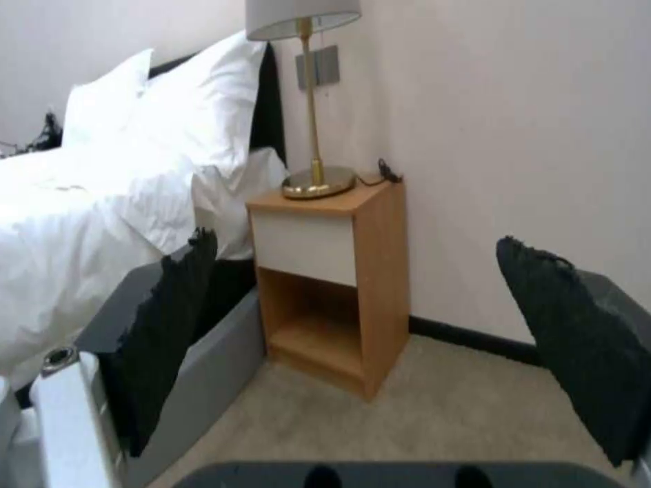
<question>which is deeper the point at x=79, y=232 or the point at x=271, y=300
Tell me briefly.</question>
<answer>The point at x=271, y=300, I'd say.</answer>
<question>how far away is the point at x=318, y=206 from the camera in this shot
Tell me briefly.</question>
<answer>About 34.9 in.</answer>
<question>What distance separates the point at x=391, y=344 from the camera? Tell me briefly.</question>
<answer>I'd say 41.4 in.</answer>
<question>camera distance: the point at x=126, y=29 less than the point at x=264, y=217?</question>
<answer>No</answer>
<question>distance camera the point at x=381, y=411
Tell me briefly.</question>
<answer>Approximately 36.4 in.</answer>
<question>how far is the point at x=391, y=344 from the point at x=264, y=217 in real life
Tell me briefly.</question>
<answer>My estimate is 19.3 in.</answer>
<question>what's the real distance the point at x=271, y=300 to the point at x=79, y=232
Tell me briefly.</question>
<answer>roughly 22.3 in</answer>
